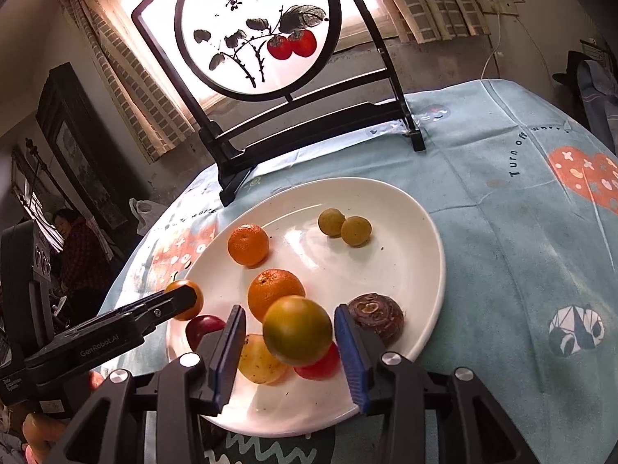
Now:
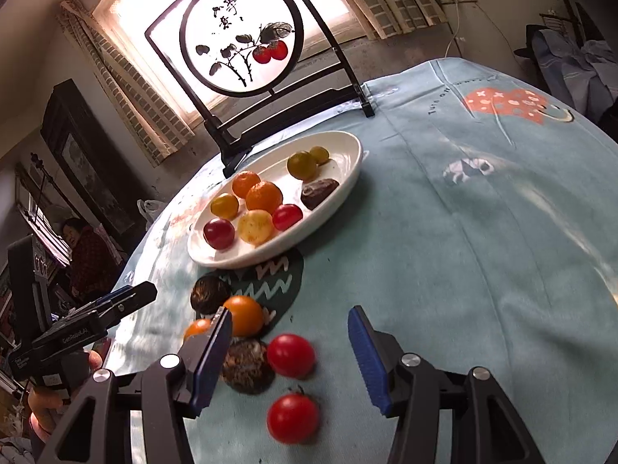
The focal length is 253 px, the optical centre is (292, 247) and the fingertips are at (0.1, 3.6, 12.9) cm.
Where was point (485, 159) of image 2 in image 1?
[598, 314]
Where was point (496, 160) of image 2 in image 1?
[607, 316]
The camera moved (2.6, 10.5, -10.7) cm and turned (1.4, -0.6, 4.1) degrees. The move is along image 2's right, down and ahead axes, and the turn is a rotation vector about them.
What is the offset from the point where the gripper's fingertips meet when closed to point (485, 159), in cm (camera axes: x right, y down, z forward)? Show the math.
Match in image 1: (598, 314)
Lens distortion: too large to triangulate
Depth by eye ≈ 16.2 cm
Right of the camera ≈ 16.9 cm
Down from the camera ≈ -7.7 cm
Offset = (right, down, depth) − fingertips = (16.9, -7.7, 16.2) − (0.1, 3.6, 12.9) = (16.8, -11.3, 3.3) cm
Is that point where the fingertips would close? no
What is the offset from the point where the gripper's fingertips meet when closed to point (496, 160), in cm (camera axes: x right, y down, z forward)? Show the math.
Match in image 1: (607, 316)
Lens distortion: too large to triangulate
Depth by eye ≈ 15.5 cm
Right of the camera ≈ 17.7 cm
Down from the camera ≈ -7.5 cm
Offset = (right, down, depth) − fingertips = (17.7, -7.5, 15.5) − (0.1, 3.6, 12.9) = (17.6, -11.1, 2.6) cm
Is that point where the fingertips would close? no
